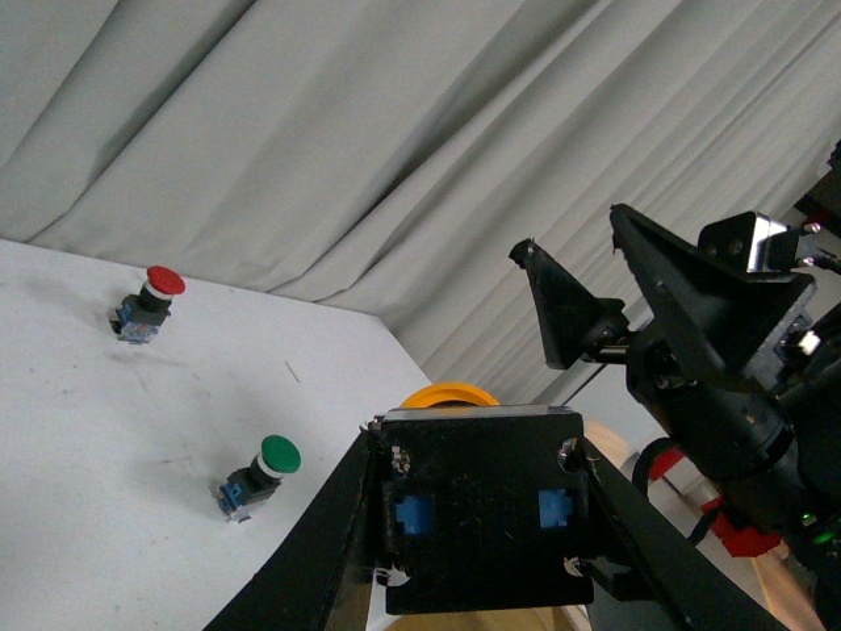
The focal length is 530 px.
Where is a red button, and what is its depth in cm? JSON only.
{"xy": [164, 279], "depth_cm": 51.2}
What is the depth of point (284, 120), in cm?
56.9
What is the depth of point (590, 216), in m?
1.23
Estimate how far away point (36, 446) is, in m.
0.38
